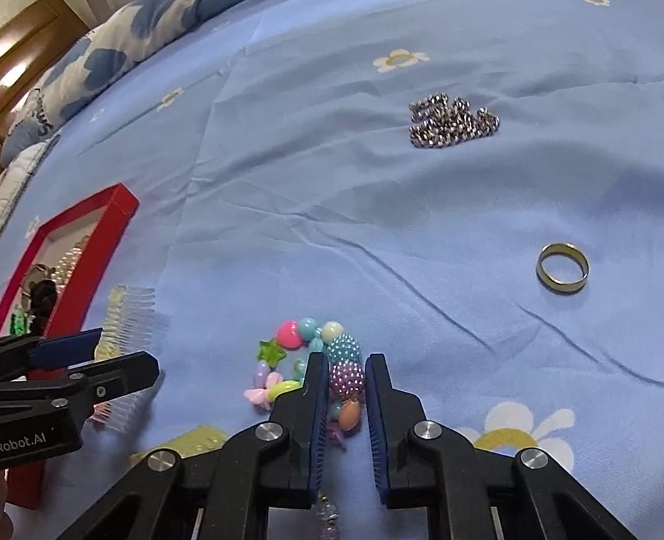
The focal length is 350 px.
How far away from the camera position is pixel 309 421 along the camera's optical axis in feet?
0.272

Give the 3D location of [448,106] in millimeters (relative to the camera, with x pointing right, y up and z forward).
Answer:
(77, 110, 210)

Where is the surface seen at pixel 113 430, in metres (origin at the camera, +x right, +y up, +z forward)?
(-0.126, -0.091, 0.158)

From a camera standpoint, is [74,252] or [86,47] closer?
[74,252]

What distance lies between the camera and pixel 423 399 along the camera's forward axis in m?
0.118

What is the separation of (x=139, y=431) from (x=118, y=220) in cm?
19.1

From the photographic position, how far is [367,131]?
0.723 feet

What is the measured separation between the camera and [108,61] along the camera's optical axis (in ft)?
2.201

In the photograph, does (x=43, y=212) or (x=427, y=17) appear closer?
(x=427, y=17)

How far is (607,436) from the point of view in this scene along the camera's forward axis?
3.11 inches

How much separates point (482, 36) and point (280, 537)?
37.6 cm

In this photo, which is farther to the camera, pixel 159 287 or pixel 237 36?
pixel 237 36

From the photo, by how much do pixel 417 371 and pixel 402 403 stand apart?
0.039 m

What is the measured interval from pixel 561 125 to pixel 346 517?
8.92 inches

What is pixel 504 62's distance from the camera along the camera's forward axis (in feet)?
0.715

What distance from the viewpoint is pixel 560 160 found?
0.145 meters

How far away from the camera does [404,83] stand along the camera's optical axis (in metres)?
0.238

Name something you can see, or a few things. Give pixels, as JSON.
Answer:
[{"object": "silver chain", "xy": [450, 120]}, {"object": "ring", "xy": [563, 267]}, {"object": "colourful bead bracelet", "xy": [346, 378]}]
